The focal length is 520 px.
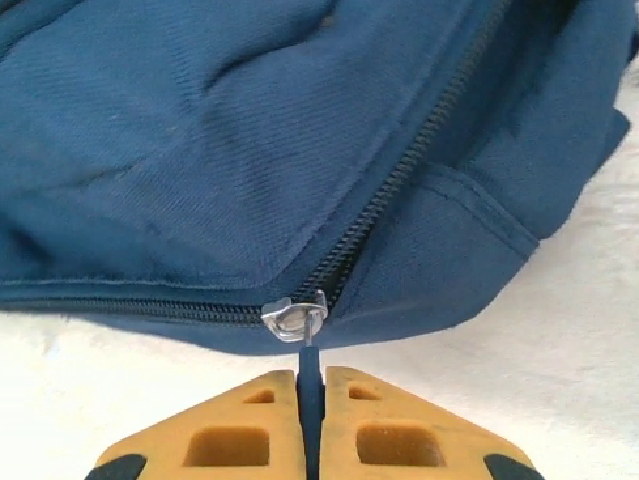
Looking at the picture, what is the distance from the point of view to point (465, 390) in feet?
0.637

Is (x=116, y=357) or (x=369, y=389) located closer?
(x=369, y=389)

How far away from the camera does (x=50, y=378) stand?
0.240 meters

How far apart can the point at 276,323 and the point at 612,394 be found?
0.139m

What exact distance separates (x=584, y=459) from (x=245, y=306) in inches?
5.40

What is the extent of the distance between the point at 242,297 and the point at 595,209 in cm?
15.6

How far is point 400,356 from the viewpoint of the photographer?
204 mm

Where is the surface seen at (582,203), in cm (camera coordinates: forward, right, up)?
(20.5, 10.5, 1.5)

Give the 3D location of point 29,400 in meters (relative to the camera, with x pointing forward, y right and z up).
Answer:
(0.239, -0.134, -0.074)

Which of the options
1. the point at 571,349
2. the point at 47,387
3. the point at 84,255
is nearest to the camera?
the point at 84,255

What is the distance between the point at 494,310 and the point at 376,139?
118 mm

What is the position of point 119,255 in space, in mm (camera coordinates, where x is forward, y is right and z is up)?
(134, -52, -4)

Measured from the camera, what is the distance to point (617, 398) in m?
0.181

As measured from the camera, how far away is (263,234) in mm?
110

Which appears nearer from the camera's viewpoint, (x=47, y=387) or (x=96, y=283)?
(x=96, y=283)

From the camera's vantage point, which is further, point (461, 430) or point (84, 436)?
point (84, 436)

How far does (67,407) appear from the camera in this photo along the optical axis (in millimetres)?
233

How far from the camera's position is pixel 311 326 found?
10.4cm

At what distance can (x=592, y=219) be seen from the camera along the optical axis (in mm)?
202

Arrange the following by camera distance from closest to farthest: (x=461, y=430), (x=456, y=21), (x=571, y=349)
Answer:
(x=461, y=430), (x=456, y=21), (x=571, y=349)

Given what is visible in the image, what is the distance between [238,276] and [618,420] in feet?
0.482

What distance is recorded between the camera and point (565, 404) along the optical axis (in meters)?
0.185
